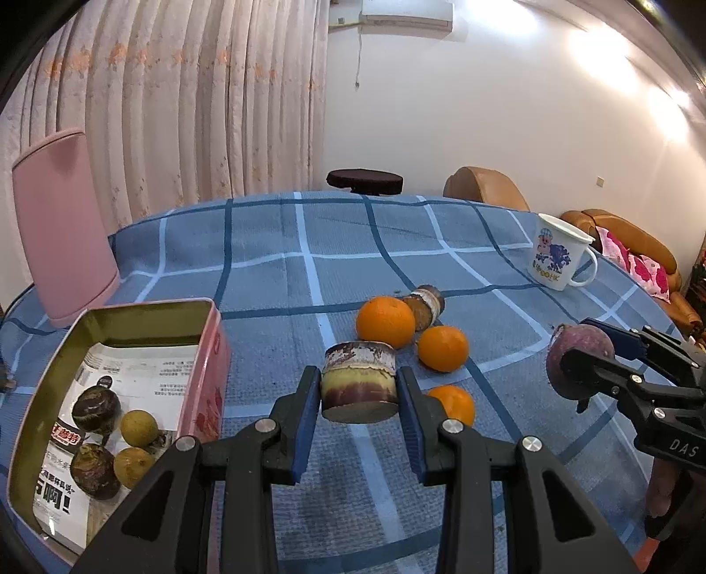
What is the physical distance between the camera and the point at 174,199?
3.097ft

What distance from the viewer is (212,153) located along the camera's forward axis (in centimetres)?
105.8

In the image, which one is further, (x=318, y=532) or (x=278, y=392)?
(x=278, y=392)

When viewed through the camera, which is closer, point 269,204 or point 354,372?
point 354,372

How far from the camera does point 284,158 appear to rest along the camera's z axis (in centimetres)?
180.7

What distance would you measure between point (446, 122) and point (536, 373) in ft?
8.425

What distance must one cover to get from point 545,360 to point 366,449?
0.189 m

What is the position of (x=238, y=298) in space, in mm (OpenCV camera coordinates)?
(-120, -6, 261)

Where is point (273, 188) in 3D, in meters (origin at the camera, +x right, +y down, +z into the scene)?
(-0.589, -0.828, 1.761)

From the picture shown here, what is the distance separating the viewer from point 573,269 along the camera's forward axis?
0.311 m

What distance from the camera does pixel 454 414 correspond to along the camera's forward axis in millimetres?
138

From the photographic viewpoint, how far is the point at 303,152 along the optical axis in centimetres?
198.1

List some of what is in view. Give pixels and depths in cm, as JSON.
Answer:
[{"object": "mug", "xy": [557, 252], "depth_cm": 30.7}, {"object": "table", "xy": [273, 273], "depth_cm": 30.2}, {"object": "pink tin", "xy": [211, 353], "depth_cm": 15.2}]

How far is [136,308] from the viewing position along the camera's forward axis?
0.548ft

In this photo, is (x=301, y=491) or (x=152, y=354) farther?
(x=152, y=354)

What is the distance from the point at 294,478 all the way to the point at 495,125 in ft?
9.208

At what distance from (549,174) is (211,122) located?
2.838 m

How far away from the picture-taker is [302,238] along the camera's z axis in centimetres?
35.9
